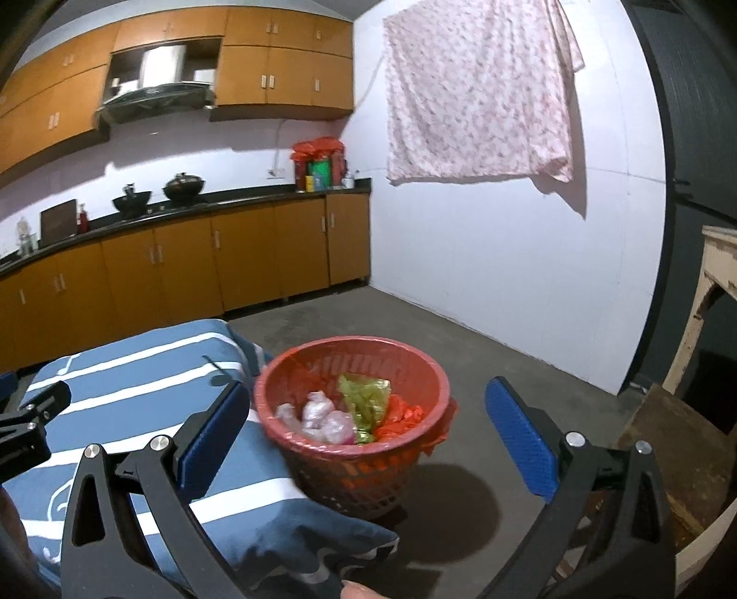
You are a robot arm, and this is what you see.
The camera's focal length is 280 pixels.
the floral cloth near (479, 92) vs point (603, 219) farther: The floral cloth near (479, 92).
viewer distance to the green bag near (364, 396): 425 mm.
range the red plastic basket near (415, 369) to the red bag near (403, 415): 83 mm.
